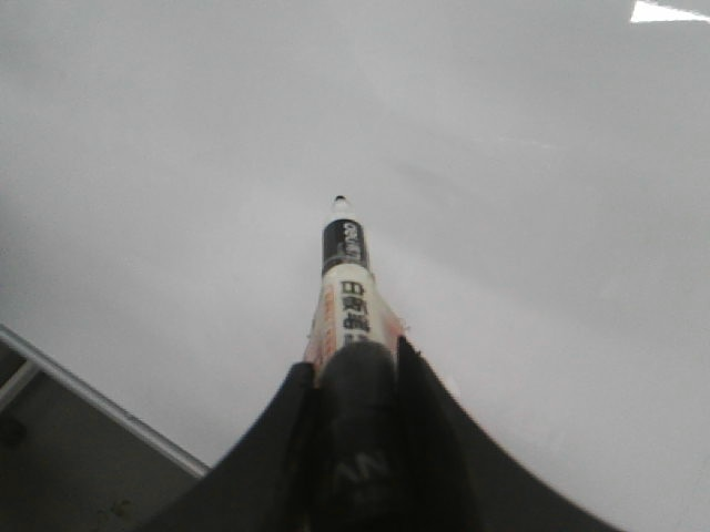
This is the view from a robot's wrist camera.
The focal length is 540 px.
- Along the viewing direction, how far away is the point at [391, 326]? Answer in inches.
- 7.7 inches
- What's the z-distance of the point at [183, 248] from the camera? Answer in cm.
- 36.7 centimetres
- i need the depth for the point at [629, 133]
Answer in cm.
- 22.1 centimetres
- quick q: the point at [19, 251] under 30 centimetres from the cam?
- no
